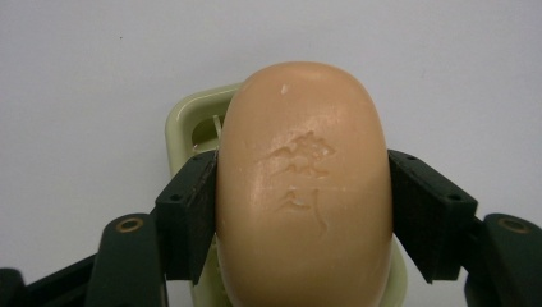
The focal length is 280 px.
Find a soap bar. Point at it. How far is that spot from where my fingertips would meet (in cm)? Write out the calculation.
Where the fingertips would meet: at (294, 172), depth ≈ 11.4 cm
Soap bar: at (303, 183), depth ≈ 7.4 cm
Forward = object depth - fingertip depth = 7.4 - 11.4 = -4.0 cm
Right of the fingertips ≈ -0.1 cm
Down from the fingertips ≈ 0.0 cm
Total distance = √(forward² + right² + down²) = √((-4.0)² + (-0.1)² + 0.0²) = 4.0 cm
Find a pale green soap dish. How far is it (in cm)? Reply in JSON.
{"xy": [194, 122], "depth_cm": 14.3}
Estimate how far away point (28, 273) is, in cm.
13.9
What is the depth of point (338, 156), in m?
0.076
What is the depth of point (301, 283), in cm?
7.1
